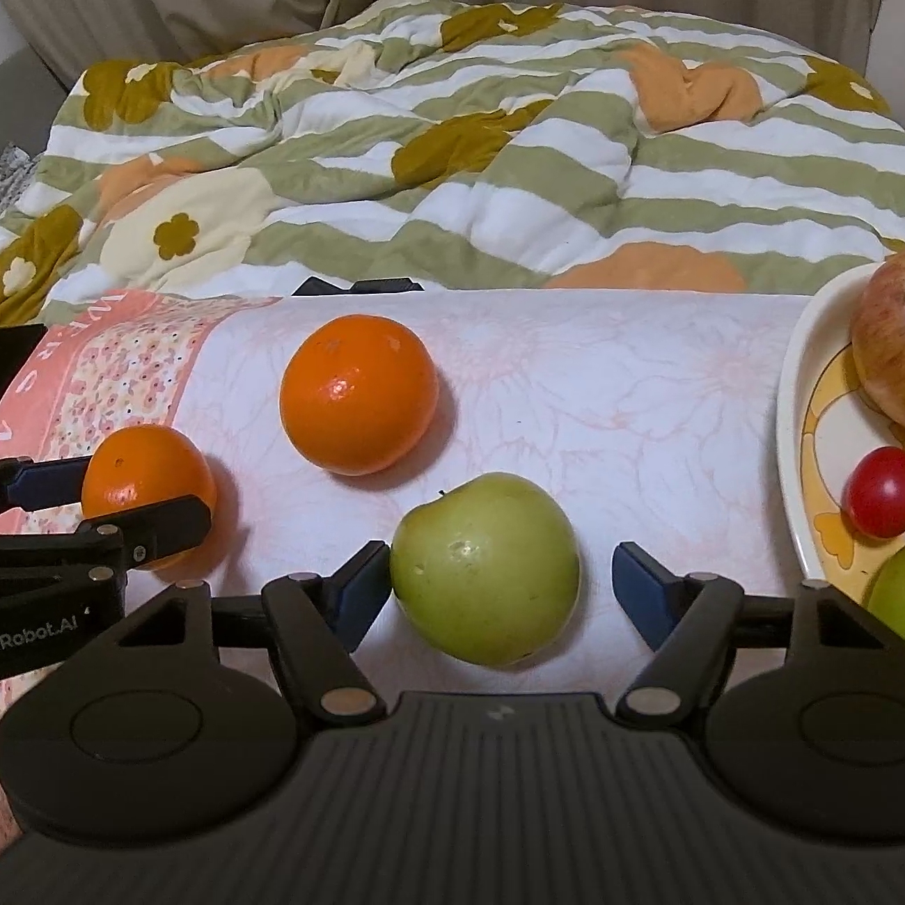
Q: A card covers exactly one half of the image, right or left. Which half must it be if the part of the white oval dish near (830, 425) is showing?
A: left
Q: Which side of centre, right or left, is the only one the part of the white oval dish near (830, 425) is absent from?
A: left
